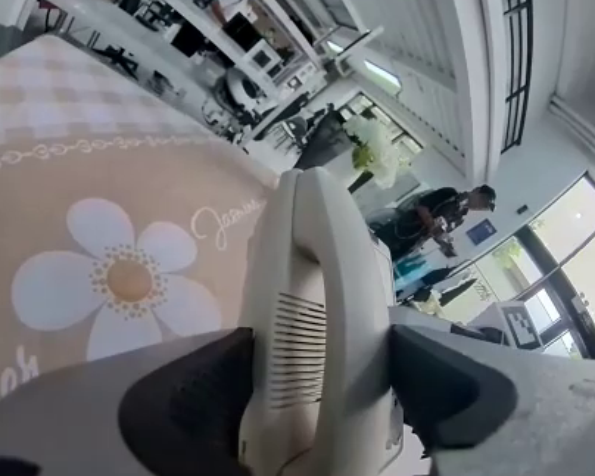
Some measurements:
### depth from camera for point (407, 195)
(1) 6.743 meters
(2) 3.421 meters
2

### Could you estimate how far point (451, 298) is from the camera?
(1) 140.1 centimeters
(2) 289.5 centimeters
2

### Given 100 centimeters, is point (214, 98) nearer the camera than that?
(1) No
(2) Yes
1

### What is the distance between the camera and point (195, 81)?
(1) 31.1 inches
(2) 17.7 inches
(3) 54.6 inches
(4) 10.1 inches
3

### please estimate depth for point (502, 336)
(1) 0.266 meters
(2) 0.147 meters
2

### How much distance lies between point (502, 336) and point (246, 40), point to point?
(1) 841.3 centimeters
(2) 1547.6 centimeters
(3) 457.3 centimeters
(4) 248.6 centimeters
4

